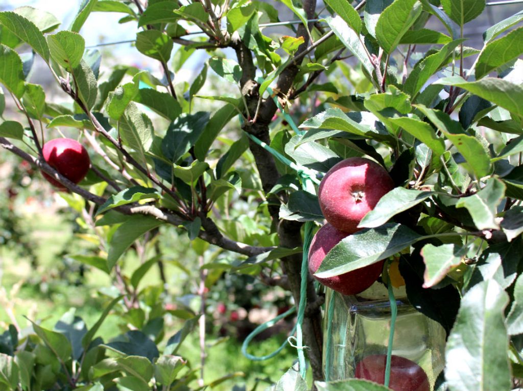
the green leaf at [366, 248] depth estimate: 680 mm
the spot at [352, 304] camera depth: 818 mm
the glass jar distance from lens: 815 mm
depth excess of the spot at [125, 231] over the spot at [436, 312]: 266 mm
depth to the spot at [245, 144]: 999 mm
line length the glass jar at [373, 333] to the spot at [125, 231]: 334 mm
